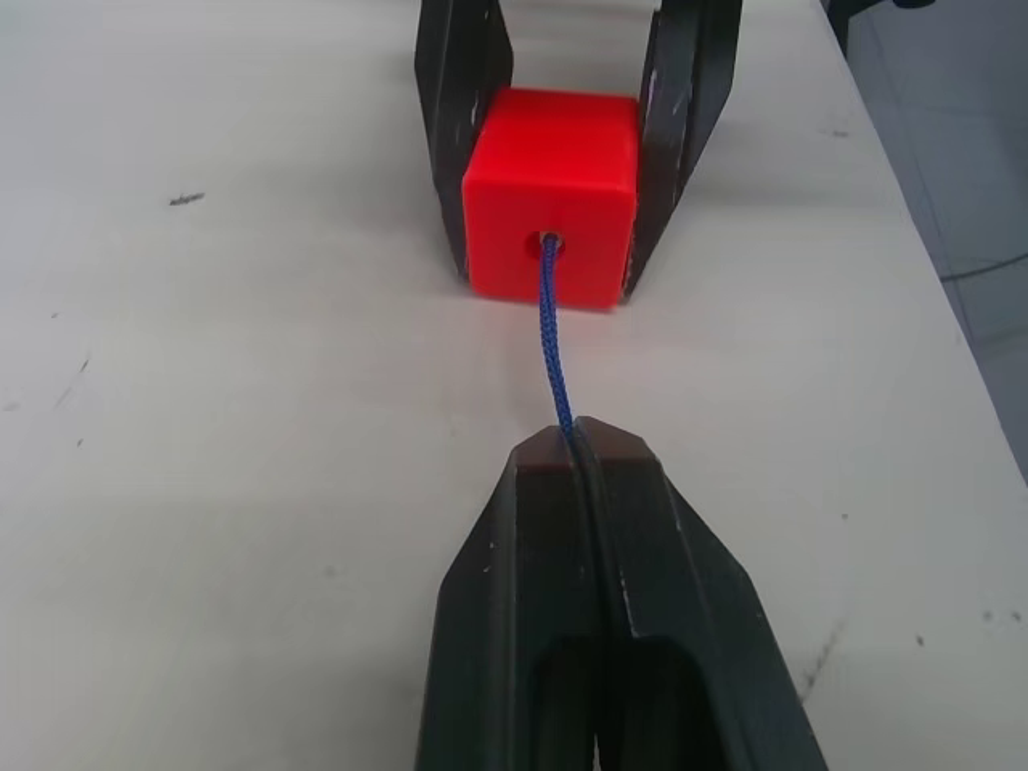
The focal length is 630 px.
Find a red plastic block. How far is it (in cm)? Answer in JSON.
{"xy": [554, 161], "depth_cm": 11.4}
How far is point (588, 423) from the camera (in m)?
0.09
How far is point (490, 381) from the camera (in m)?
0.12
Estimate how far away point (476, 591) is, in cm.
6.3
